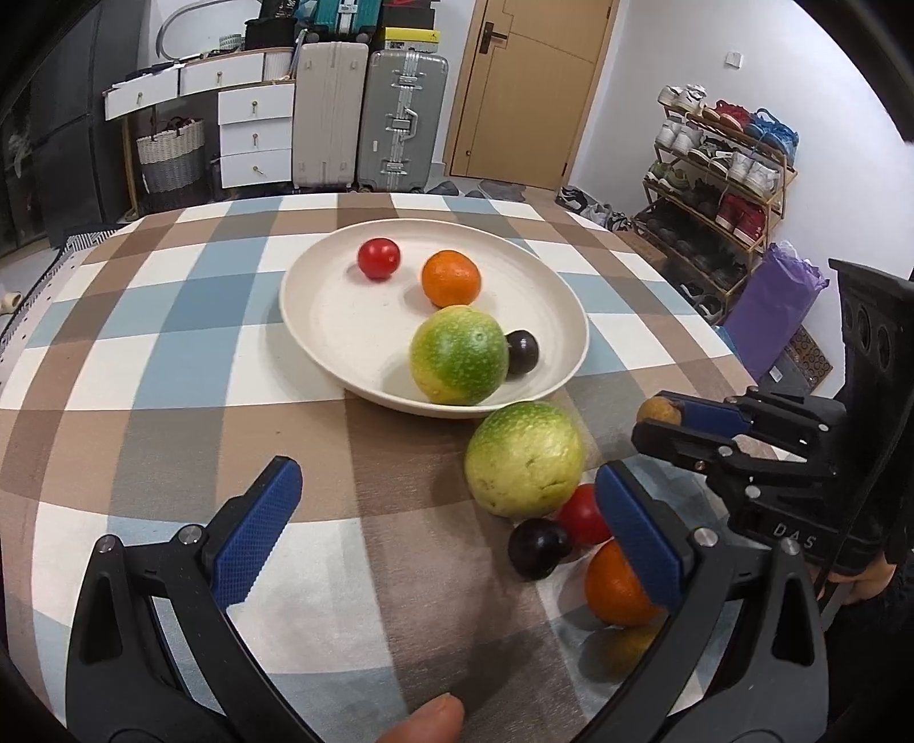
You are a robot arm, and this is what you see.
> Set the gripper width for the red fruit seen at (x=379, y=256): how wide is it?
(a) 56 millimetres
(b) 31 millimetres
(b) 31 millimetres
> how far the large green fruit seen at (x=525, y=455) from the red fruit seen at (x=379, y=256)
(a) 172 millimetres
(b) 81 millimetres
(a) 172 millimetres
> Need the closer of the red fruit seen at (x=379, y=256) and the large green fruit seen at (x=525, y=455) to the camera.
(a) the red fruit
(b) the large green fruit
(b) the large green fruit
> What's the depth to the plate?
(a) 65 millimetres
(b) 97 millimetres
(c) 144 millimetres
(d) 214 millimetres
(d) 214 millimetres
